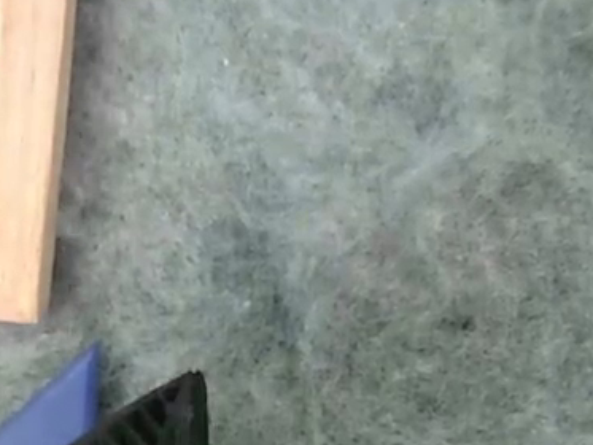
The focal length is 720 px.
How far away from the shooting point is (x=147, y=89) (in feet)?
0.44

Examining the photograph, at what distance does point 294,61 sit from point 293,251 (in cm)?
3.5

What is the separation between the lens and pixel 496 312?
0.463ft

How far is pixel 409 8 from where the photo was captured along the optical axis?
0.14m

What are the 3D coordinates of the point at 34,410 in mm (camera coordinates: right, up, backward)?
(-45, -32, -120)

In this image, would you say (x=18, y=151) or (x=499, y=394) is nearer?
(x=18, y=151)

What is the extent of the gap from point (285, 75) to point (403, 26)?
0.02 meters

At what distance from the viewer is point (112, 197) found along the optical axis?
131 millimetres

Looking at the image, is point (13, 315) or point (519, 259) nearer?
point (13, 315)

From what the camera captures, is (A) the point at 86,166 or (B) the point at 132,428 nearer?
(B) the point at 132,428

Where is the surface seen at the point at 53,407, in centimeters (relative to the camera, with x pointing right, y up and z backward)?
(-4.2, -3.2, -12.0)

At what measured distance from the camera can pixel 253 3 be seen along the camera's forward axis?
0.14 meters

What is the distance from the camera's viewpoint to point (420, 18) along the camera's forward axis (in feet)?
0.46

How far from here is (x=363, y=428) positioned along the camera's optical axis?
136 millimetres

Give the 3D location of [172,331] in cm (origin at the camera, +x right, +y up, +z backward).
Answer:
(-2.3, -2.0, -13.2)

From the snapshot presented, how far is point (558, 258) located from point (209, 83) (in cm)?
7.4

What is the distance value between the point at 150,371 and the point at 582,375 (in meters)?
0.08

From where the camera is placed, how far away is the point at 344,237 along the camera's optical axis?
0.449ft

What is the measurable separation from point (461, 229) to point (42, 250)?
0.08 metres

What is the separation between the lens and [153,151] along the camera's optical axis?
133 mm

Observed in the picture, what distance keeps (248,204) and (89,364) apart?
4.1cm
